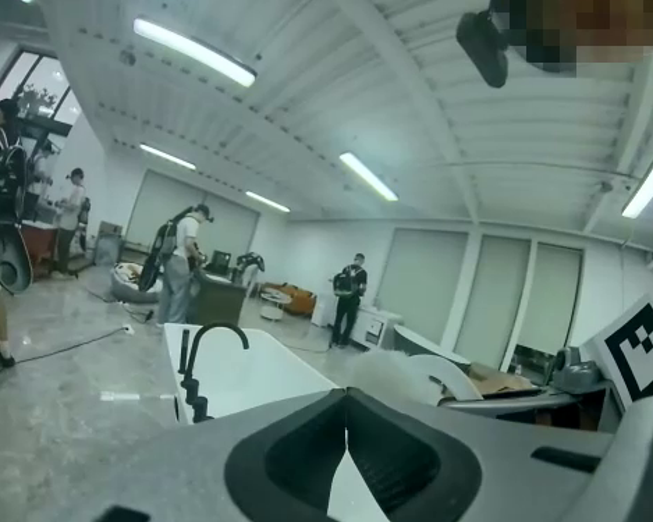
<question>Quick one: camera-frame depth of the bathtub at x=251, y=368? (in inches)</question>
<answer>54.3 in</answer>
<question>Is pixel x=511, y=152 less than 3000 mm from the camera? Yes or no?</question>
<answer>yes</answer>
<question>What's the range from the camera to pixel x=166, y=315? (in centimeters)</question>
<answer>219.2 cm</answer>
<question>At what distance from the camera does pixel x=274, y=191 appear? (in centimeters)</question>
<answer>498.7 cm</answer>
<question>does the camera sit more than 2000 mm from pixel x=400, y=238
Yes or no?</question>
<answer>yes</answer>
